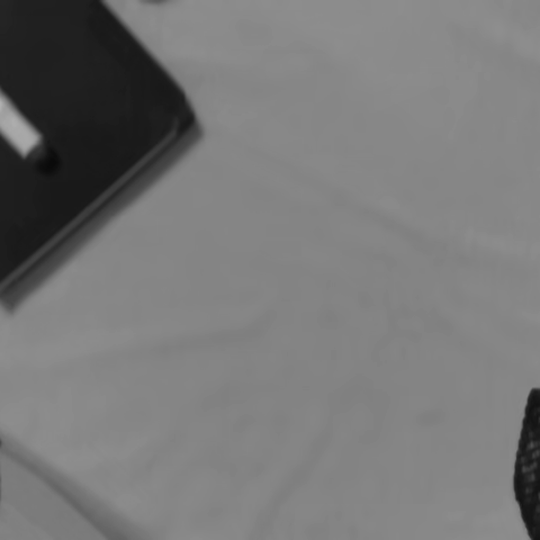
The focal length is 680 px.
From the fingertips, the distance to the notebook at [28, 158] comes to 11 inches.
